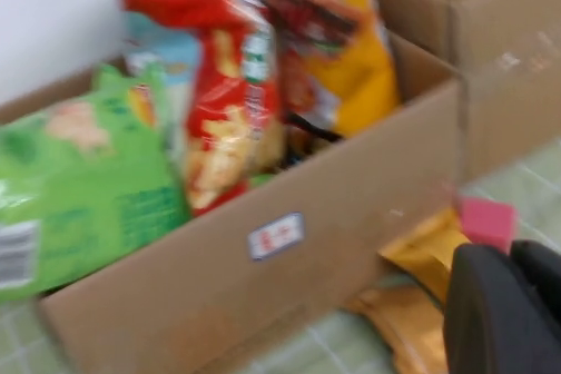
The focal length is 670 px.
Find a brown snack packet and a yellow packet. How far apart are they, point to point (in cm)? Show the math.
Brown snack packet: at (403, 313), depth: about 45.2 cm
Yellow packet: at (423, 253), depth: about 46.8 cm
Gap across the image: about 4.1 cm
Depth gap = 46.8 - 45.2 = 1.6 cm
Total distance = sqrt(gap across the image^2 + depth gap^2) = sqrt(4.1^2 + 1.6^2) = 4.4 cm
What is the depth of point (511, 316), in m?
0.085
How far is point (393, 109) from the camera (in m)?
0.478
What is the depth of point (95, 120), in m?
0.376
